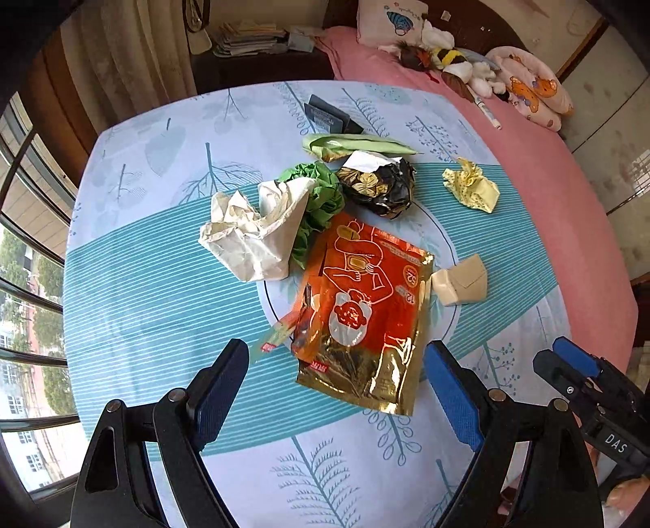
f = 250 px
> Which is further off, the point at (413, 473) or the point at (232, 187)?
point at (232, 187)
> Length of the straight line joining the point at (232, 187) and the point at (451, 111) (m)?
0.435
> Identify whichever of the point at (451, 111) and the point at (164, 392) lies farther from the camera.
point at (451, 111)
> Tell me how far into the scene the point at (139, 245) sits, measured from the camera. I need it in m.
0.189
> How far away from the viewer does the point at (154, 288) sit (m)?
0.182
